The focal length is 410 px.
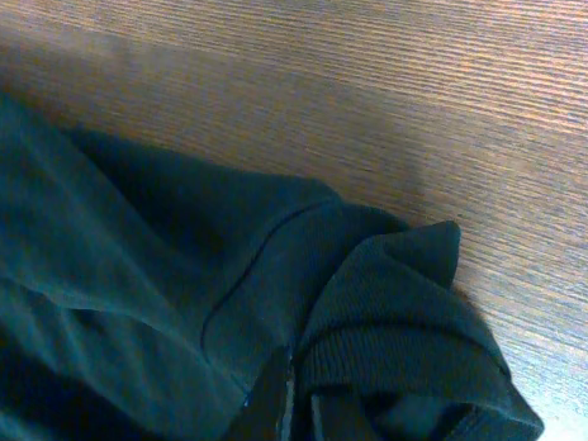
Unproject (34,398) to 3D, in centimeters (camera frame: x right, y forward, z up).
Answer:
(-17.0, 27.1, -11.7)

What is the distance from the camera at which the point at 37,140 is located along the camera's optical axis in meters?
0.246

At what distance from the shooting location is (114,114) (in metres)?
0.265

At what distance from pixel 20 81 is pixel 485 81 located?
303mm

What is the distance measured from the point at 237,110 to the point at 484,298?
16.4 centimetres

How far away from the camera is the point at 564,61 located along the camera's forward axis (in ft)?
0.593

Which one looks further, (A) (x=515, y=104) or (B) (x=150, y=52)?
(B) (x=150, y=52)

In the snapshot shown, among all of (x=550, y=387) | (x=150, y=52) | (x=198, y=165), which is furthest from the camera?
(x=150, y=52)

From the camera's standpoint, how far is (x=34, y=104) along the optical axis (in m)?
0.288

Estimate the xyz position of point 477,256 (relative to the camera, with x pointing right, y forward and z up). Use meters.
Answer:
(0.088, 0.195, -0.017)

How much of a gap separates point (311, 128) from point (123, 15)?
0.486ft

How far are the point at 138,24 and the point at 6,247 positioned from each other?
0.161 metres

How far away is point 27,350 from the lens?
0.277 meters

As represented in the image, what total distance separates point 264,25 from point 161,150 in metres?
0.092

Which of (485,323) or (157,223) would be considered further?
(157,223)

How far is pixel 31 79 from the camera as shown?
0.945ft

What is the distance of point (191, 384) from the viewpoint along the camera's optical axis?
238mm

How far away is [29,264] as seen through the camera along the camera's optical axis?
251mm

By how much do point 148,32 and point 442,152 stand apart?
0.191 meters

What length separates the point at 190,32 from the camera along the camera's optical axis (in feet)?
0.802

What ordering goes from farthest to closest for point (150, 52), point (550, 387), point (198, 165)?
1. point (150, 52)
2. point (198, 165)
3. point (550, 387)

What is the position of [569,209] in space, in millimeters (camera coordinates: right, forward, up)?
(124, 182, 5)

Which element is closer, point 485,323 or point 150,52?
point 485,323
